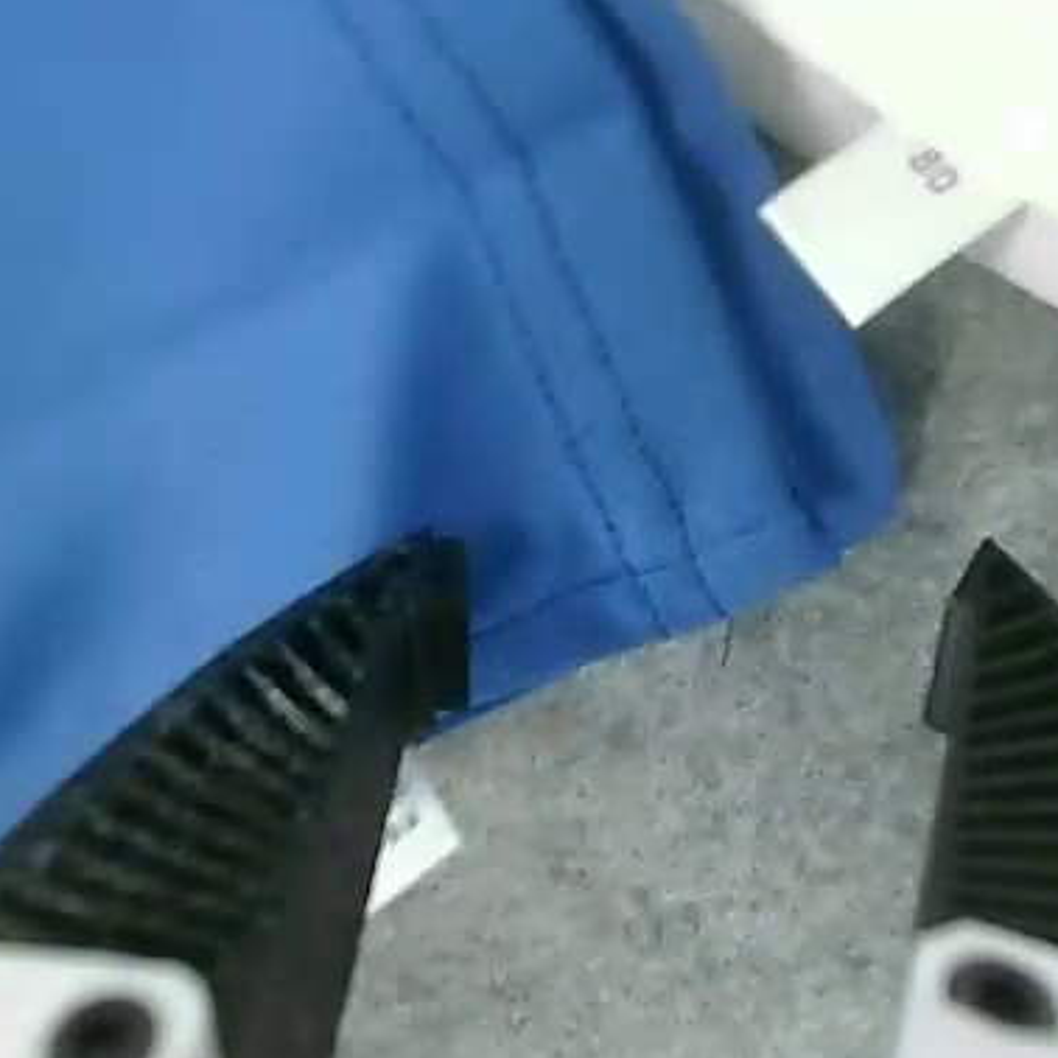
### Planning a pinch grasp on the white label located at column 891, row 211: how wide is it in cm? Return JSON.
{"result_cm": 1.8}

